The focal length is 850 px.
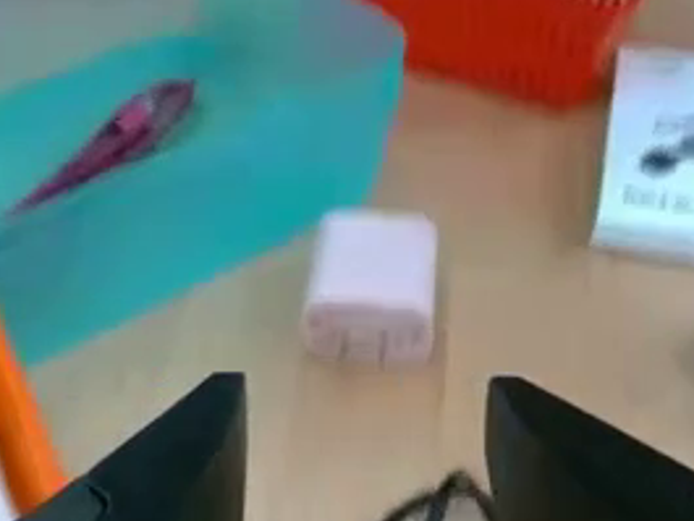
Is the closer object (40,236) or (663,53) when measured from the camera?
(40,236)

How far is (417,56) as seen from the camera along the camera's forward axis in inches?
15.69

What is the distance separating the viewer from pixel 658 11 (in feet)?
1.467

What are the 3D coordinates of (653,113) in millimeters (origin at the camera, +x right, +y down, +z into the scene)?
(123, -60, 357)

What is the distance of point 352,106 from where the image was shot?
0.297m

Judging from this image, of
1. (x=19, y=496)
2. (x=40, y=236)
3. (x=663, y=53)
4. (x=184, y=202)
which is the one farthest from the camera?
(x=663, y=53)

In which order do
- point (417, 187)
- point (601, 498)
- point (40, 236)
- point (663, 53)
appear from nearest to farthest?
1. point (601, 498)
2. point (40, 236)
3. point (417, 187)
4. point (663, 53)

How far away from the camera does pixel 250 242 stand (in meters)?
0.311

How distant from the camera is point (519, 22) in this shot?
356 mm

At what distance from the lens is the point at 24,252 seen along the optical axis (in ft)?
0.812

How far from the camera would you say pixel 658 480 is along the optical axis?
76mm

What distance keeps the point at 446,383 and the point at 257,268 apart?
0.273 ft

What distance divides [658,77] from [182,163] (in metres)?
0.220

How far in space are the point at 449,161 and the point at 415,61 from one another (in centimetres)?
6.6

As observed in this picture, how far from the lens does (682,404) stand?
27.8 centimetres

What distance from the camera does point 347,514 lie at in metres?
0.247

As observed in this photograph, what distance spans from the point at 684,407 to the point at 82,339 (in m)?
0.199

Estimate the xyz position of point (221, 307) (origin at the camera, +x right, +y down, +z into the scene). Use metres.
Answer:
(-0.046, 0.017, 0.302)

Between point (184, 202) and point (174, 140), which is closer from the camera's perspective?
point (184, 202)

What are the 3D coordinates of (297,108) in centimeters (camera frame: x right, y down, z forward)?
(-1.7, -5.0, 28.1)

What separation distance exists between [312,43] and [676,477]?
0.298 meters

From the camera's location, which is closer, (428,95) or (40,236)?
(40,236)
